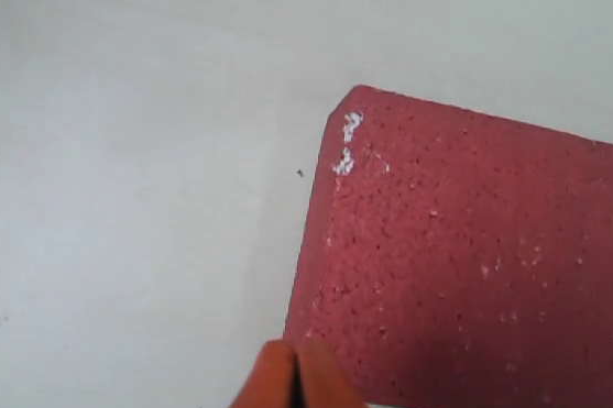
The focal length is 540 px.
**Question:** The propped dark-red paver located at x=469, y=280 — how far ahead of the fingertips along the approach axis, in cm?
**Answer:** 8.8 cm

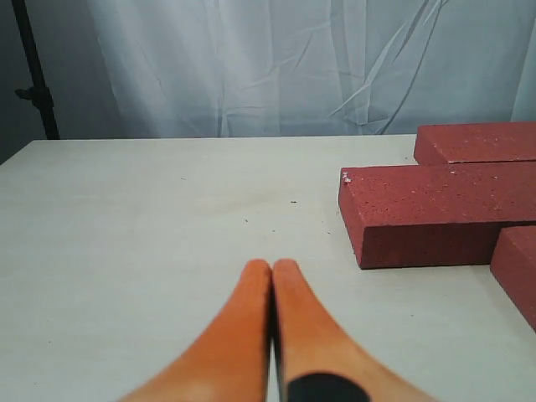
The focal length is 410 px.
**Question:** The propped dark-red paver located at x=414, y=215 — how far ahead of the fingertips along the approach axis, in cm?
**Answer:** 25.5 cm

